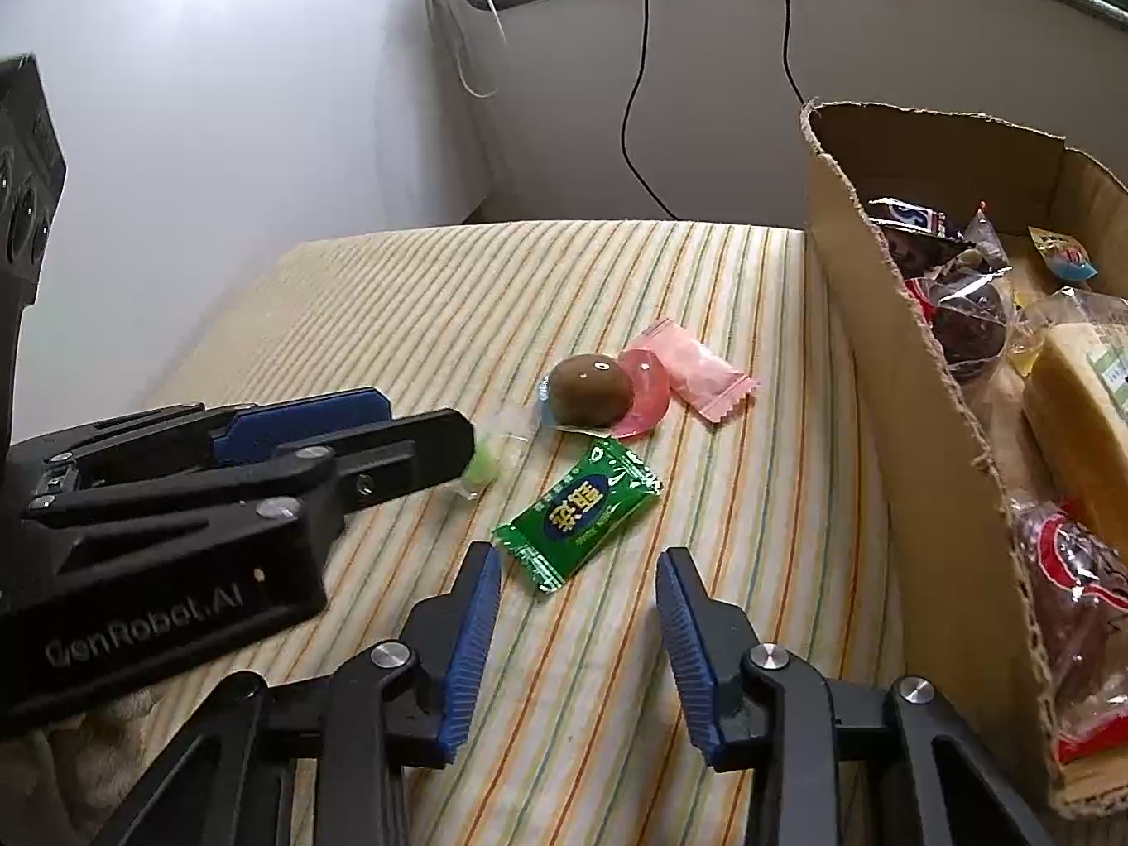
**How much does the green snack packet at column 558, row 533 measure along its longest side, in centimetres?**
4.5 cm

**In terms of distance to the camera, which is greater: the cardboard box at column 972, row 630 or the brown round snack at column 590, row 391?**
The brown round snack

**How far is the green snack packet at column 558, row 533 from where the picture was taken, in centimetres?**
14.1 cm

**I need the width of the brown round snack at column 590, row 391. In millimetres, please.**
27 mm

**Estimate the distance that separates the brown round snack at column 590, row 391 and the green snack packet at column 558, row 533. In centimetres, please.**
4.7 cm

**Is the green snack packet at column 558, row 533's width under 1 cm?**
No

